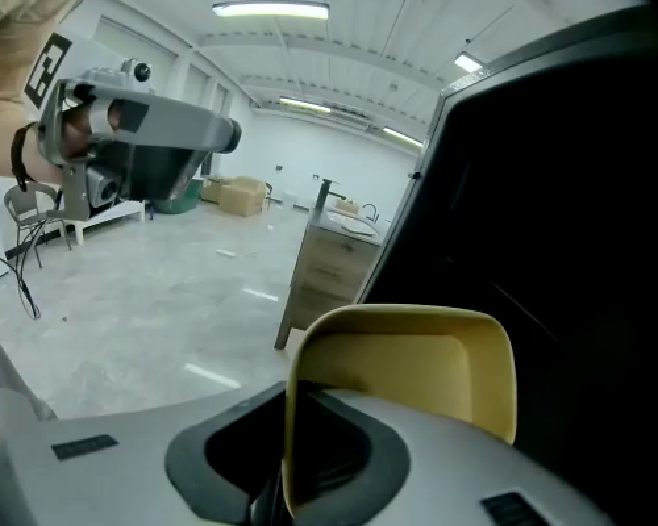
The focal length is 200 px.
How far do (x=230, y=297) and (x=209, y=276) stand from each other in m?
0.36

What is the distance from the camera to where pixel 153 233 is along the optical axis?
1890 millimetres

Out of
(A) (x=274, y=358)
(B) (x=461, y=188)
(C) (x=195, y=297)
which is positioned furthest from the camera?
(C) (x=195, y=297)

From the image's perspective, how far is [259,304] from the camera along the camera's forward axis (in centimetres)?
145.4

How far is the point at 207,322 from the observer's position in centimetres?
108.4

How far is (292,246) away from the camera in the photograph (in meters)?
2.96

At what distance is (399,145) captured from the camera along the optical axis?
16.168 feet

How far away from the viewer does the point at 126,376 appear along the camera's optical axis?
0.55m

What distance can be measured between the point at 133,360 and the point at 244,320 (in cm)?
72.8

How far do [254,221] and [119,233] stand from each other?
7.590 ft

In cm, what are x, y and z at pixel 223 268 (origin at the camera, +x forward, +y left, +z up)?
(173.9, 101.7, -4.3)

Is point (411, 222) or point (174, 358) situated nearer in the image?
point (411, 222)

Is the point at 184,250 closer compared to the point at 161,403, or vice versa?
the point at 161,403

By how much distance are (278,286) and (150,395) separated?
133.6 centimetres

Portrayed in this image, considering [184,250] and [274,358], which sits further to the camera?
[184,250]

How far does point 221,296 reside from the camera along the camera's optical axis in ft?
4.48

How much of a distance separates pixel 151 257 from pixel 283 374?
1690 millimetres

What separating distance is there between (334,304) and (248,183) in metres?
3.86

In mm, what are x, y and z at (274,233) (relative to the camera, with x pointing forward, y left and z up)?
(3274, 918, 516)

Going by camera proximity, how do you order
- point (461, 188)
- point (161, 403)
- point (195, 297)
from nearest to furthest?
point (461, 188), point (161, 403), point (195, 297)

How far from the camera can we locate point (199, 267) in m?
1.61

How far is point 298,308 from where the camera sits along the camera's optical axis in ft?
3.26

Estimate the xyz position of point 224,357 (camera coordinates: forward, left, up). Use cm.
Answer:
(91.7, 56.9, -51.6)
